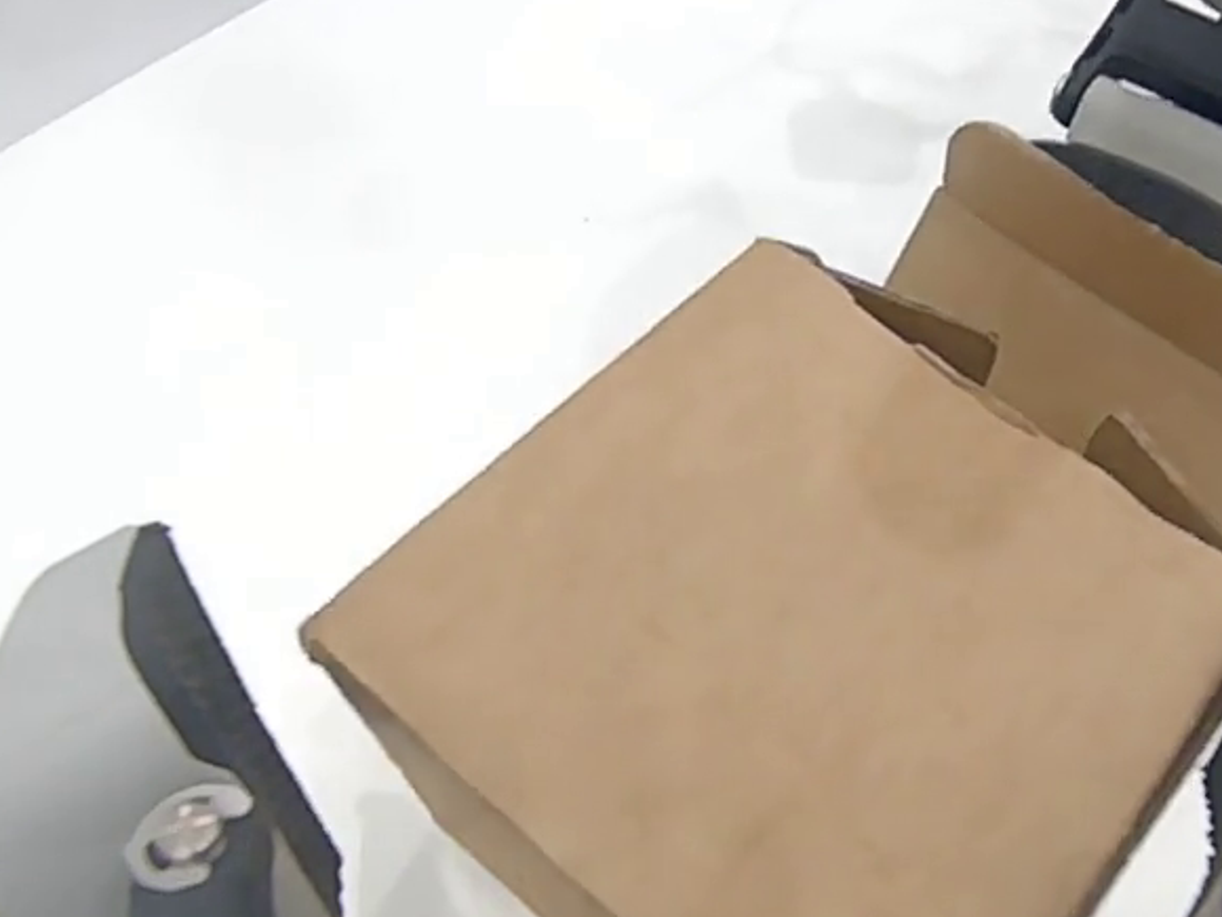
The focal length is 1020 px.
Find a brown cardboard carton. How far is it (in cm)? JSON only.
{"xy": [814, 662], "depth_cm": 10.6}
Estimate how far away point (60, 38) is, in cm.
127.7
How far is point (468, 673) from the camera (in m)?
0.10
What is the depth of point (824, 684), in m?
0.10
